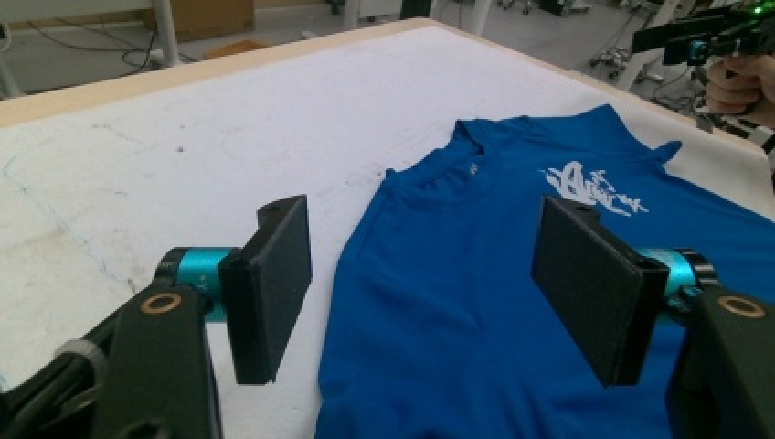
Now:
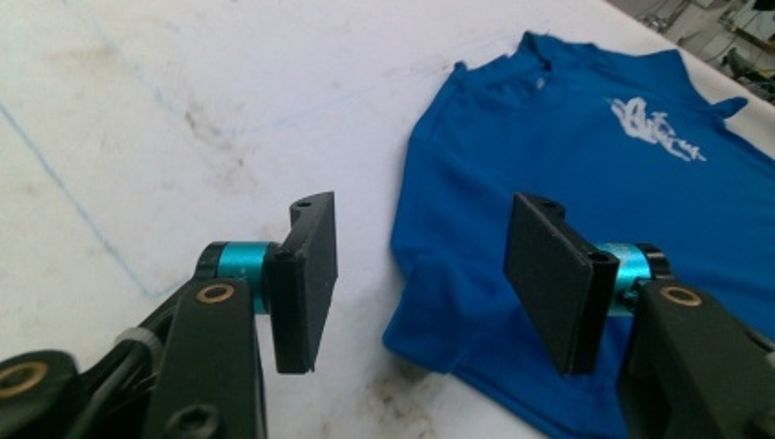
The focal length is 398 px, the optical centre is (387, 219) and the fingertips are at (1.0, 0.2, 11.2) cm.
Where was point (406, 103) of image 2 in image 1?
[340, 220]
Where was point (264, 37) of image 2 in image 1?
[206, 183]
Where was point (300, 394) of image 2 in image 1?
out of view
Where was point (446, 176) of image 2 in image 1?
[375, 294]
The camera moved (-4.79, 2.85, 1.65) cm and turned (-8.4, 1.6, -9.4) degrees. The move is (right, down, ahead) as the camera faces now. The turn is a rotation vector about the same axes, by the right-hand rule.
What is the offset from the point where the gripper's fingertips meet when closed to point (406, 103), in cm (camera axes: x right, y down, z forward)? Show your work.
Same point in image 1: (340, 220)
Lens distortion: small
With the camera's turn undone = (340, 220) rotated by (8.4, -1.6, 9.4) degrees = (333, 153)
Shift in x = 333 - 406 = -73 px
Pixels from centre = 333 - 387 = -54 px
Depth = (focal length * move right - pixels from centre * move ahead) / shift = (398 * (-4.79) - (-54) * 1.65) / (-73) = (-1906.42 - (-89.1)) / (-73) = -1817.32 / (-73) = 24.9 cm
Right of the camera = (x - centre x) * depth / focal length = (406 - 387) * 24.9 / 398 = 1.2 cm
Down from the camera = (y - centre y) * depth / focal length = (103 - 219) * 24.9 / 398 = -7.3 cm
Offset = (right, down, depth) - fingertips = (1.2, -7.3, 24.9) - (1.0, 0.2, 11.2) = (0.2, -7.5, 13.7) cm
If I closed now, would that point be between the fingertips? no
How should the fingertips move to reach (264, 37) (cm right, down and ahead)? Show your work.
Same point in image 1: (206, 183)
Lens distortion: small
With the camera's turn undone = (206, 183) rotated by (8.4, -1.6, 9.4) degrees = (200, 91)
Shift in x = 200 - 264 = -64 px
Pixels from centre = 200 - 387 = -187 px
Depth = (focal length * move right - pixels from centre * move ahead) / shift = (398 * (-4.79) - (-187) * 1.65) / (-64) = (-1906.42 - (-308.55)) / (-64) = -1597.87 / (-64) = 25.0 cm
Right of the camera = (x - centre x) * depth / focal length = (264 - 387) * 25.0 / 398 = -7.7 cm
Down from the camera = (y - centre y) * depth / focal length = (37 - 219) * 25.0 / 398 = -11.4 cm
Offset = (right, down, depth) - fingertips = (-7.7, -11.4, 25.0) - (1.0, 0.2, 11.2) = (-8.7, -11.6, 13.8) cm
If I closed now, would that point be between the fingertips? no
